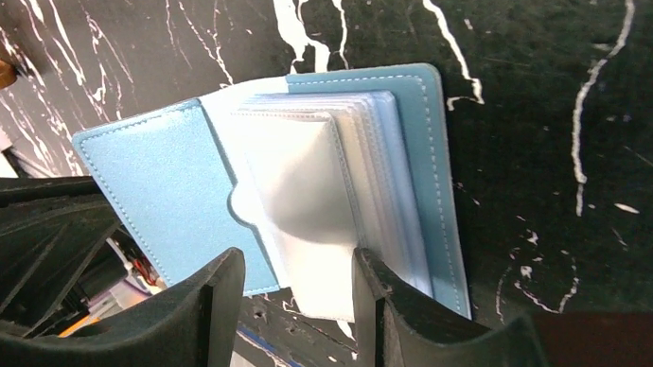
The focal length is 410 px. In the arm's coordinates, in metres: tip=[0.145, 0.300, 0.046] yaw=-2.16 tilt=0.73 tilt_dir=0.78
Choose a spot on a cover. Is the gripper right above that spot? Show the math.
Cover: at (166, 189)
Going straight down, the gripper lands at: (311, 242)
Offset right in the picture ≈ -0.068 m
Offset up in the picture ≈ 0.000 m
Picture right, in the arm's axes = (cos(yaw), sin(yaw)) = (cos(-2.16), sin(-2.16)) = (-0.556, -0.831)
Picture up, in the arm's axes = (-sin(yaw), cos(yaw)) = (0.831, -0.556)
Move = offset right × picture right + offset up × picture up = -0.068 × (-0.556, -0.831) + 0.000 × (0.831, -0.556) = (0.038, 0.057) m
Target = tip + move = (0.145, 0.300) + (0.038, 0.057) = (0.183, 0.357) m
Length of the move = √(0.038² + 0.057²) = 0.069 m
Lined up (within 0.02 m)? 0.069 ≥ 0.02, so no
